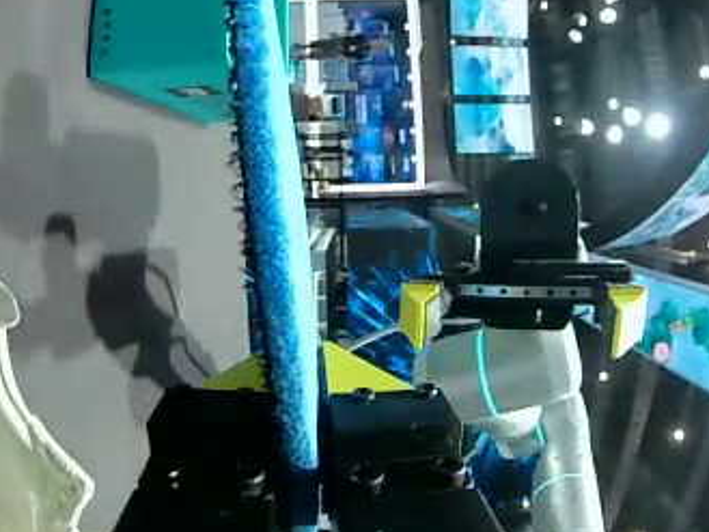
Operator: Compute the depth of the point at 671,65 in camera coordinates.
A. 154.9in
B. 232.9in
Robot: A
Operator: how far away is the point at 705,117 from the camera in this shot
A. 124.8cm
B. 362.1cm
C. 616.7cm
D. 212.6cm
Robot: B
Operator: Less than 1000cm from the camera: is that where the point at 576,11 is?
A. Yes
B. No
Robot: A
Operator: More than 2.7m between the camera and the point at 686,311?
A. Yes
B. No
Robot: A
